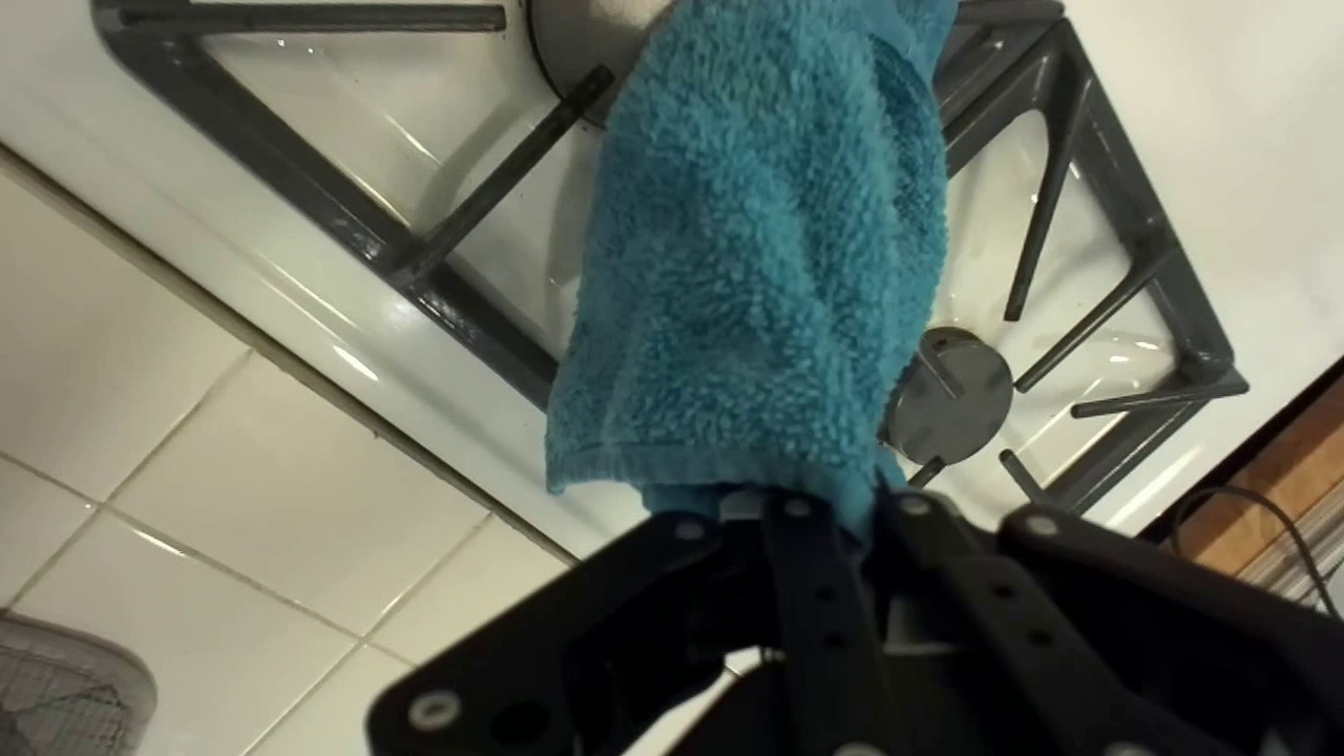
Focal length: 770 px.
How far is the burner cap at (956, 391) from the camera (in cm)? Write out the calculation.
Physical size: about 6.6 cm
Edge pixels: (917, 463), (983, 342)
Size in the image = sqrt((983 - 917)^2 + (463 - 342)^2) = 138 px
Depth = focal length * physical size / size in the image = 770 * 6.6 / 138 = 36.8 cm
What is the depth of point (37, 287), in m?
0.251
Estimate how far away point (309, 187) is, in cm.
26.7
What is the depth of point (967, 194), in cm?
34.6
